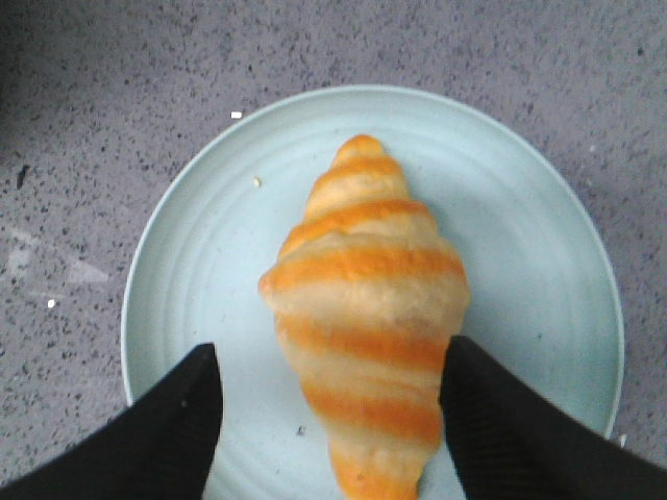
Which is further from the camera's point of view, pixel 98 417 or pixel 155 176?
pixel 155 176

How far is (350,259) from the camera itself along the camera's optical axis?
18.6cm

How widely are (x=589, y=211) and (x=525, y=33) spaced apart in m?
0.102

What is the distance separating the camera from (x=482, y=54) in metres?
0.269

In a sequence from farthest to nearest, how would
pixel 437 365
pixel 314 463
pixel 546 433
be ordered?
pixel 314 463 → pixel 437 365 → pixel 546 433

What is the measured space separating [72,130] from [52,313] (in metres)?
0.086

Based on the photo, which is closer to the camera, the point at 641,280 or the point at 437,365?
the point at 437,365

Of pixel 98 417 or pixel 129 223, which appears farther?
pixel 129 223

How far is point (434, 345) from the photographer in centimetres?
19.0

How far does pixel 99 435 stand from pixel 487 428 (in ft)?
0.207

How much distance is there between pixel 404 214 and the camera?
20.2 centimetres

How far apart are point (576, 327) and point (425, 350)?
79 mm

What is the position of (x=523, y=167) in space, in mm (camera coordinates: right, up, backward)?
(83, 32, -230)

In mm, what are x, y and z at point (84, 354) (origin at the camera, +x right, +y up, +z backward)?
(-107, -49, -218)

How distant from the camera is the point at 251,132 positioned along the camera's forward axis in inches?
8.84

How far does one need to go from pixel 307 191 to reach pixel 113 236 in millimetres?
90

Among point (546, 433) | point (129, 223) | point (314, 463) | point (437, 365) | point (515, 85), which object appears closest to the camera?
point (546, 433)

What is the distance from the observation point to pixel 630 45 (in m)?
0.278

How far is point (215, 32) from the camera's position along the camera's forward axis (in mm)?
262

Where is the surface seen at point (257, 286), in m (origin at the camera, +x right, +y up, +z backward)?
(-0.032, -0.020, -0.208)

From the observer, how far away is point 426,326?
7.44 inches

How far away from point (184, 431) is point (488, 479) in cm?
5.3

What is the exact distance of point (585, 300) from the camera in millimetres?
221
